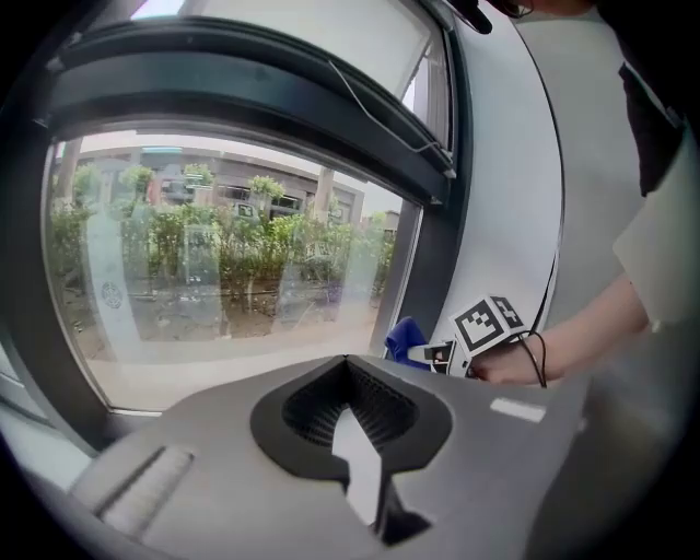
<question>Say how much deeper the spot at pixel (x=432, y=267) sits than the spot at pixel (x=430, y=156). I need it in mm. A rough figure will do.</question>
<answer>By about 160 mm.</answer>
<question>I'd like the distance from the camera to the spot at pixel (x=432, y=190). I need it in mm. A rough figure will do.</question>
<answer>Maybe 344 mm.</answer>
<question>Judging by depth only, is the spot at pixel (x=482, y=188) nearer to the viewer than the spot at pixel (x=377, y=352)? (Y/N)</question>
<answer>Y</answer>
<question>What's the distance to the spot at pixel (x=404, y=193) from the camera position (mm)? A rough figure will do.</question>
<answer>The camera is 381 mm from the spot at pixel (x=404, y=193).</answer>
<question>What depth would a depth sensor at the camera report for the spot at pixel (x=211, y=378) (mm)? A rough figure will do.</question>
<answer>The depth is 326 mm.</answer>
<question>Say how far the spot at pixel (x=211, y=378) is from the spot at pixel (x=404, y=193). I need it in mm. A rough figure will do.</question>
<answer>Estimated: 707 mm.</answer>
